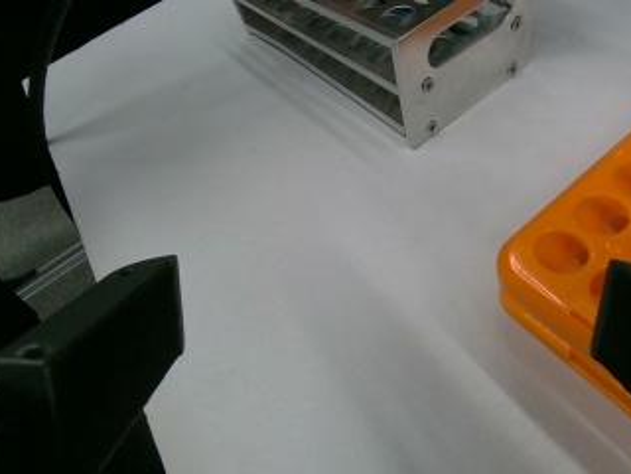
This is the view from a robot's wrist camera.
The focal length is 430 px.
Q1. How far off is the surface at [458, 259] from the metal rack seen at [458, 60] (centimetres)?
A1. 11.6

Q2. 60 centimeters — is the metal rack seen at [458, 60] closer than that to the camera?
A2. yep

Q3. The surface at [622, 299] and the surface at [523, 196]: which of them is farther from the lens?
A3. surface at [523, 196]

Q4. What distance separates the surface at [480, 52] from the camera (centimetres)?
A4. 24.5

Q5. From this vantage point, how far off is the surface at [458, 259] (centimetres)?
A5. 21.4

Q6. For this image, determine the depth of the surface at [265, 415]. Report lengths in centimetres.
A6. 20.1

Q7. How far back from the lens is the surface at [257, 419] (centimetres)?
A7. 20.1

